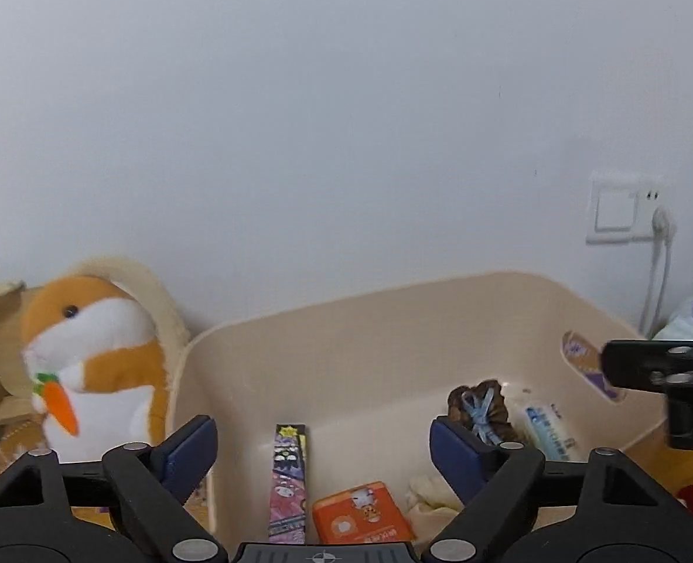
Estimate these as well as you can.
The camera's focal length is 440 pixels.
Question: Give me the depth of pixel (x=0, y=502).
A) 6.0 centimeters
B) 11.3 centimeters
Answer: A

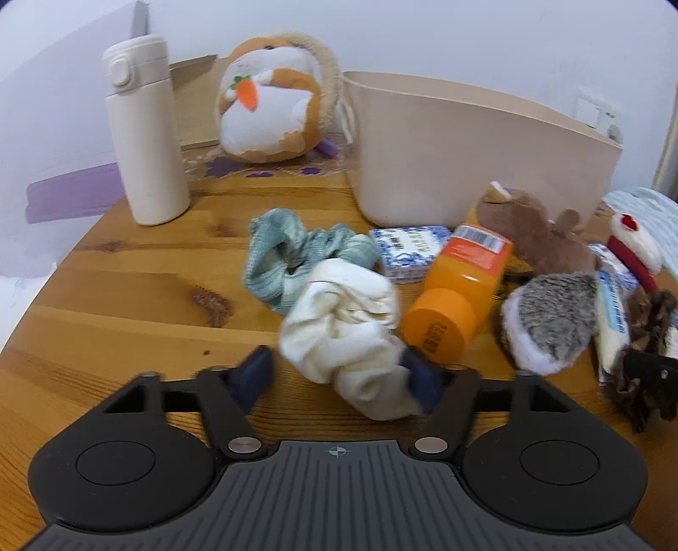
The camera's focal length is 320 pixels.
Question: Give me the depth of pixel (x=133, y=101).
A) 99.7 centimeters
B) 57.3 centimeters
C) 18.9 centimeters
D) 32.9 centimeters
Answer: C

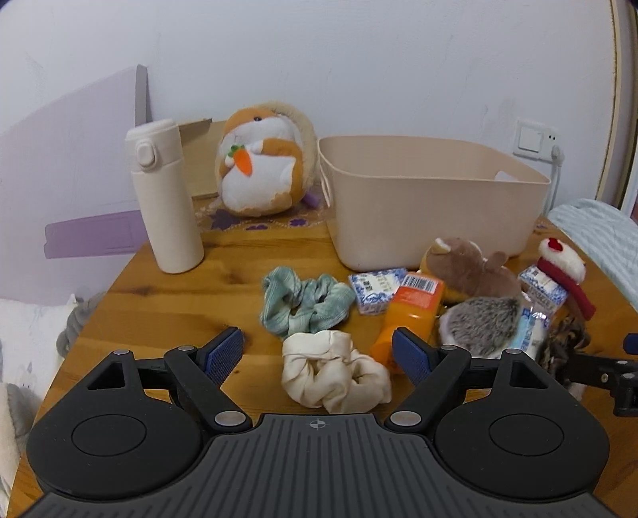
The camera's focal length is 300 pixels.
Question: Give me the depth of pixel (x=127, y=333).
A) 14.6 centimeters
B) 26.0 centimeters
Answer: B

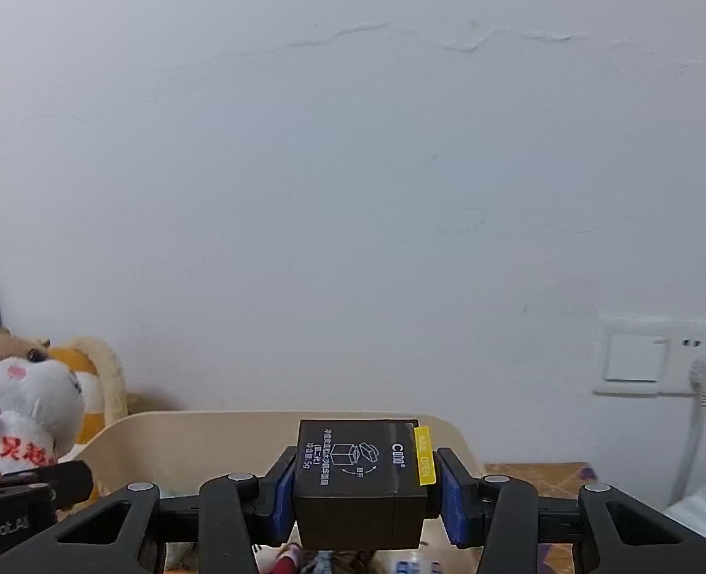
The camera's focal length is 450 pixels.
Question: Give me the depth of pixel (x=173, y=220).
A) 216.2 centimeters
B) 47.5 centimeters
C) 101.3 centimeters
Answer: B

